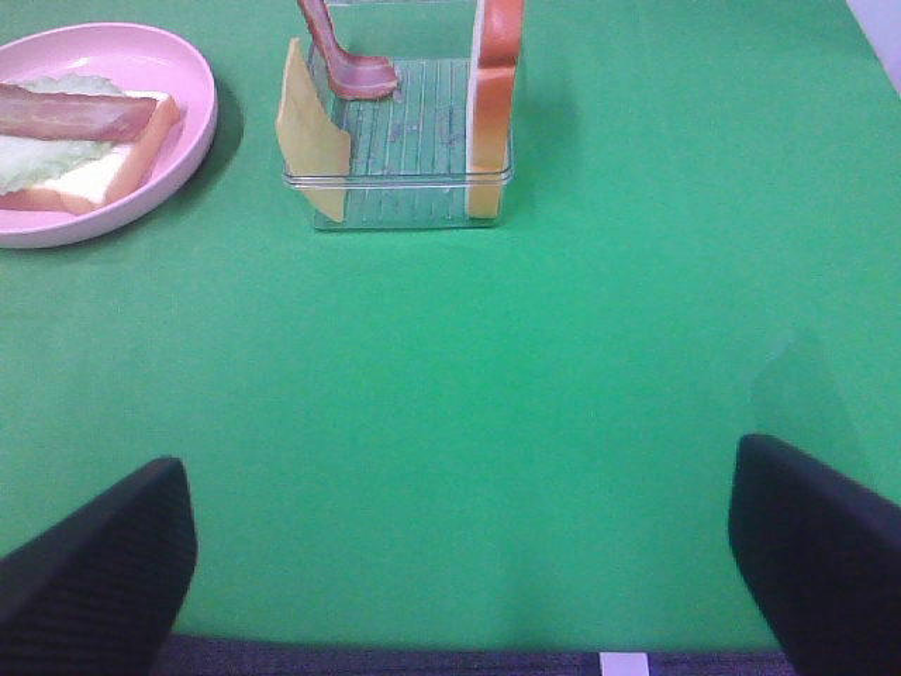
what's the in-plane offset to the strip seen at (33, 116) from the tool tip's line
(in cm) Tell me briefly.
Translate 25.1 centimetres left and 2.9 centimetres up.
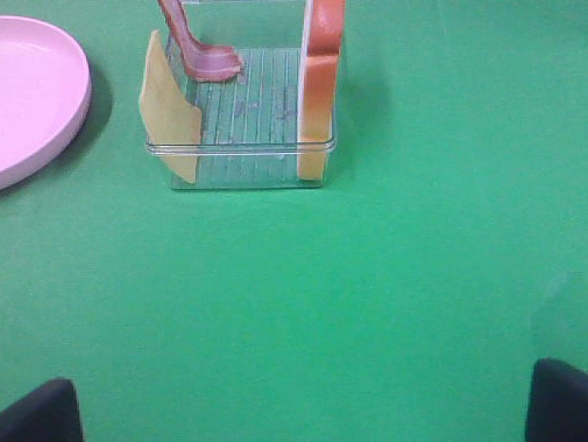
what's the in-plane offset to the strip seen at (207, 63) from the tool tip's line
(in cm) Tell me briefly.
Translate 6.6 centimetres left and 5.0 centimetres up.
